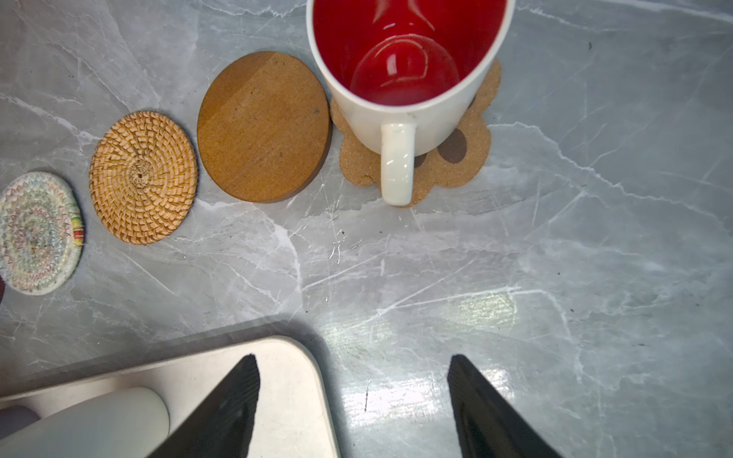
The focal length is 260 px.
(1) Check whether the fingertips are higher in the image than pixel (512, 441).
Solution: Yes.
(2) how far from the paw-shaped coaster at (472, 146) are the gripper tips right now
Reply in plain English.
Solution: Estimated at 15.1 centimetres.
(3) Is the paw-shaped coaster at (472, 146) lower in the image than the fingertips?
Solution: No.
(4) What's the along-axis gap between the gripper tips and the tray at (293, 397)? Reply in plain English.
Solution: 5.8 centimetres forward.
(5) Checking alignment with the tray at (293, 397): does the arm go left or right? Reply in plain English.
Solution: My answer: left.
